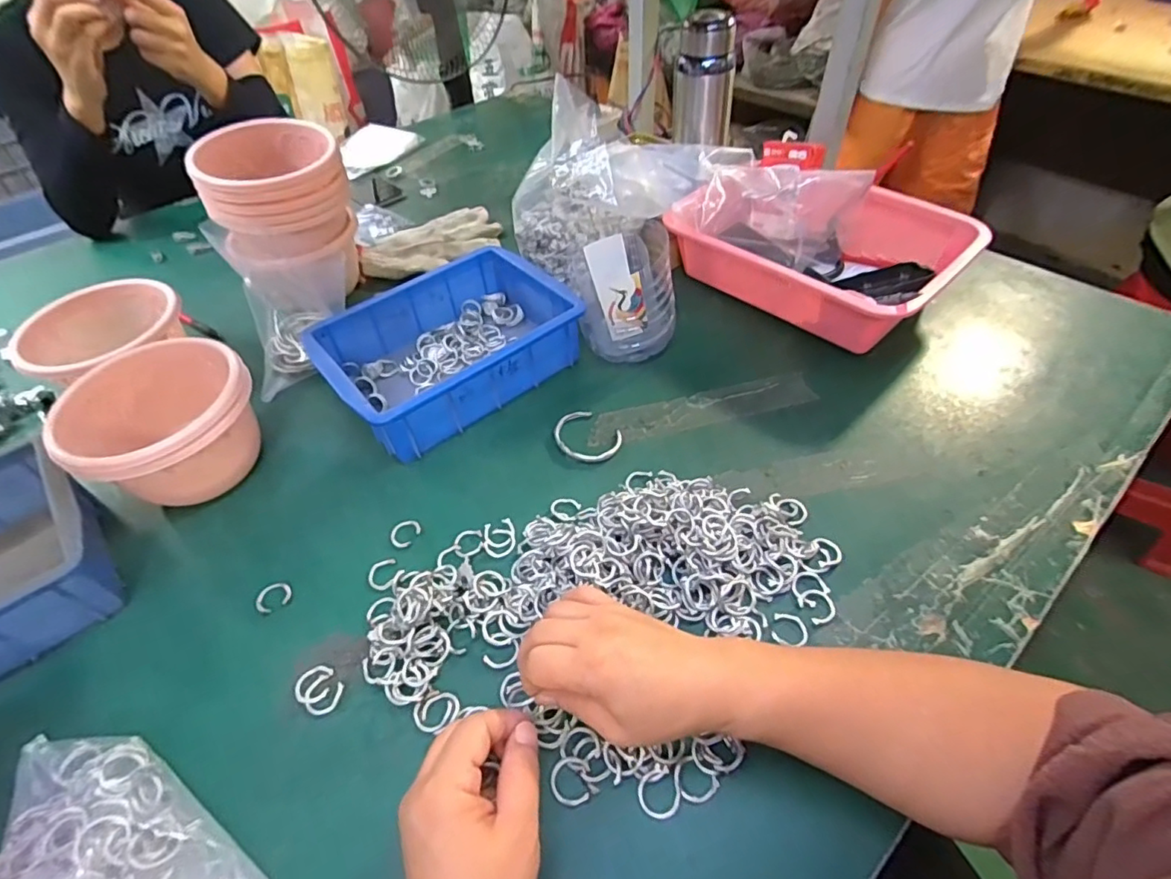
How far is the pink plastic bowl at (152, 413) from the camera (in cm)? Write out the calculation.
Opposite edges: (42, 428), (260, 428)
Real size ≈ 19.4 cm
Size in the image = 260 - 42 = 218 px
Focal length ≈ 560 px
Depth = focal length * real size / size in the image = 560 * 19.4 / 218 = 49.8 cm
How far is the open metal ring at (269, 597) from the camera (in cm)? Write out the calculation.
Opposite edges: (254, 607), (292, 588)
Real size ≈ 3.4 cm
Size in the image = sqrt((292 - 254)^2 + (607 - 588)^2) = 42 px
Depth = focal length * real size / size in the image = 560 * 3.4 / 42 = 45.3 cm
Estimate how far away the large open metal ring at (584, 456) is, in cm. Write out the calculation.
Opposite edges: (553, 437), (623, 437)
Real size ≈ 6.8 cm
Size in the image = 623 - 553 = 70 px
Depth = focal length * real size / size in the image = 560 * 6.8 / 70 = 54.4 cm
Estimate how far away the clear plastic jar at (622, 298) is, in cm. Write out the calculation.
Opposite edges: (619, 216), (619, 363)
Real size ≈ 15.7 cm
Size in the image = 363 - 216 = 147 px
Depth = focal length * real size / size in the image = 560 * 15.7 / 147 = 59.8 cm
